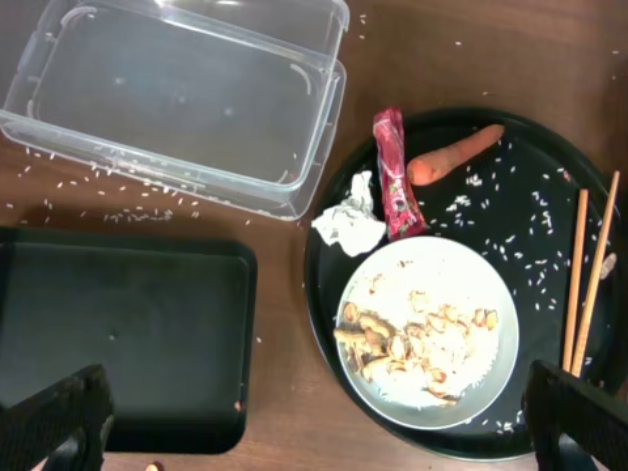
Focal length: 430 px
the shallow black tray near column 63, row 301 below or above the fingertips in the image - Above.
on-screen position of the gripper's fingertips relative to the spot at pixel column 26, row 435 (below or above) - Above.
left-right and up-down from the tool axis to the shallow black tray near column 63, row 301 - Left: 9.8 in, down: 6.4 in.
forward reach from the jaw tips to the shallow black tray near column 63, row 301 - 10.4 in.
